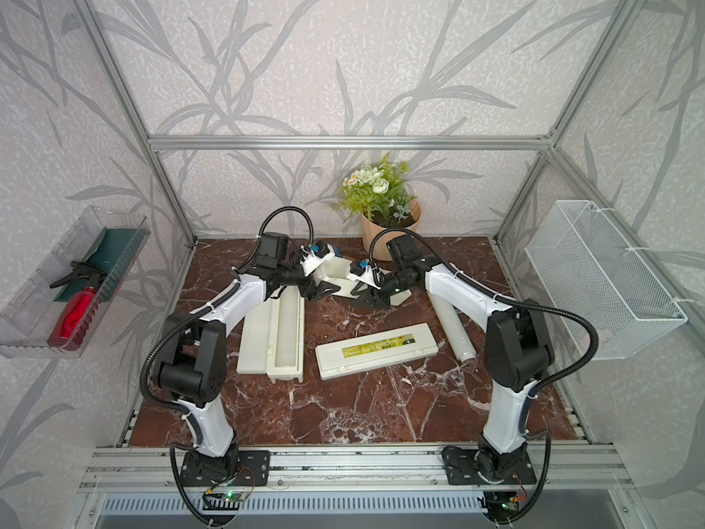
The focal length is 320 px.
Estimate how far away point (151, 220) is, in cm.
102.3
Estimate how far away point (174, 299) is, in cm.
110.9
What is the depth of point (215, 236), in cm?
125.3
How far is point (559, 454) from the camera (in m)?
0.79
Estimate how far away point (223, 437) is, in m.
0.63
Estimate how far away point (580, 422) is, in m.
0.85
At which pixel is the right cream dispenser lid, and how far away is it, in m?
(390, 347), 0.914 m
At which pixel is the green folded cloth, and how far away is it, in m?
(127, 242), 0.714 m
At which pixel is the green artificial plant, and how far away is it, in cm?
(383, 191), 93.7 cm
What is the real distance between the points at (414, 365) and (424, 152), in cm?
64.6
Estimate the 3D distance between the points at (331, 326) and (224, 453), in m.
0.45
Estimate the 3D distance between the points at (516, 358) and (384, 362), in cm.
44.5
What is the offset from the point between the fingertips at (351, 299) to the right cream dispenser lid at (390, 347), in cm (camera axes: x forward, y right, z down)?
3.6, 11.3, 13.8
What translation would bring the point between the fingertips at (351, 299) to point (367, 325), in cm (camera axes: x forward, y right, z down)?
11.8, 5.7, 9.0
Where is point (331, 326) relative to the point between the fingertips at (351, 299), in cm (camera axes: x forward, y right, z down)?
11.7, -5.5, 9.5
